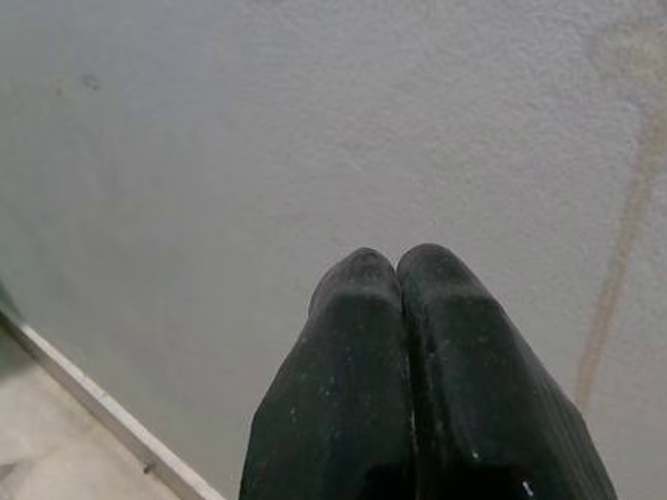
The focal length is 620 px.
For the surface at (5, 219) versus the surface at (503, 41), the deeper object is the surface at (5, 219).
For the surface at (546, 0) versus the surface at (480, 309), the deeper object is the surface at (546, 0).
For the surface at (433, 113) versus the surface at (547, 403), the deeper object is the surface at (433, 113).
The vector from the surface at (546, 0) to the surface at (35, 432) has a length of 1089mm.
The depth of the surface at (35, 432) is 1062mm.
